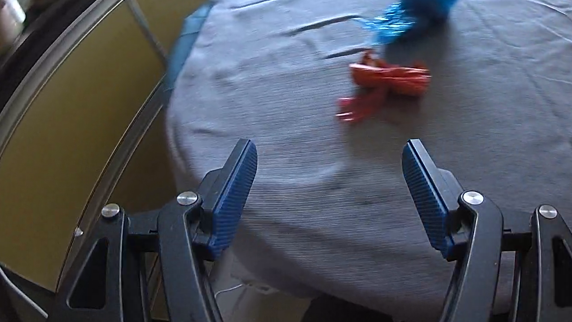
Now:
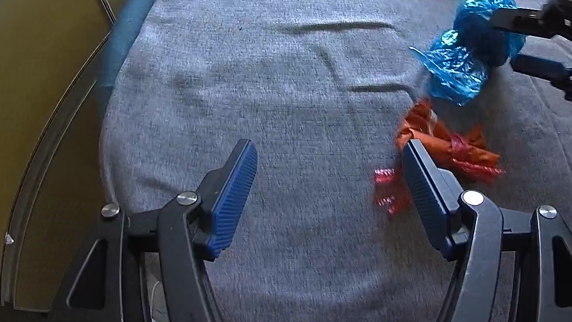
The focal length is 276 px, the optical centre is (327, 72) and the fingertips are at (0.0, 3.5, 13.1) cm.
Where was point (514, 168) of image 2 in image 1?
[463, 88]
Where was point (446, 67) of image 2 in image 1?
[384, 24]
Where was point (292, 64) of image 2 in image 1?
[289, 52]
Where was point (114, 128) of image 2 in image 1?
[175, 106]
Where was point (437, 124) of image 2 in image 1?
[377, 60]
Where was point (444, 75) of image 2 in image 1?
[379, 29]
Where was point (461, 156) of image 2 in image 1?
[392, 74]
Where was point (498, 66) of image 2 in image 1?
[445, 21]
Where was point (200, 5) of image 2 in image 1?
[228, 32]
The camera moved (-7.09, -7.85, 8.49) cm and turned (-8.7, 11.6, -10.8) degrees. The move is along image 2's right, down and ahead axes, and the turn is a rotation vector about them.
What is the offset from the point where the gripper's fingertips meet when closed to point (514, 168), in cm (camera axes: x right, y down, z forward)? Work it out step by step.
Match in image 1: (463, 88)
Lens distortion: too large to triangulate
Depth by eye ≈ 17.0 cm
Right of the camera ≈ 14.6 cm
Down from the camera ≈ 7.4 cm
Offset = (right, down, depth) - fingertips = (14.6, 7.4, 17.0) - (0.0, 3.5, 13.1) = (14.6, 3.9, 3.9) cm
Between the fingers? no
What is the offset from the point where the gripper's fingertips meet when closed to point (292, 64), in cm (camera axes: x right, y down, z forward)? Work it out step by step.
Match in image 1: (289, 52)
Lens distortion: small
Corrected for the turn = (289, 52) rotated by (8.7, -11.6, 10.8) degrees = (237, -6)
Disparity in y = -6 - 64 = -70 px
Pixels from centre = -6 - 72 = -78 px
Depth = (focal length * move down - pixels from centre * move ahead) / disparity = (276 * (-7.85) - (-78) * 8.49) / (-70) = (-2166.6 - (-662.22)) / (-70) = -1504.38 / (-70) = 21.5 cm
Right of the camera = (x - centre x) * depth / focal length = (292 - 327) * 21.5 / 276 = -2.7 cm
Down from the camera = (y - centre y) * depth / focal length = (64 - 72) * 21.5 / 276 = -0.6 cm
Offset = (right, down, depth) - fingertips = (-2.7, -0.6, 21.5) - (0.0, 3.5, 13.1) = (-2.7, -4.1, 8.4) cm
Between the fingers? no
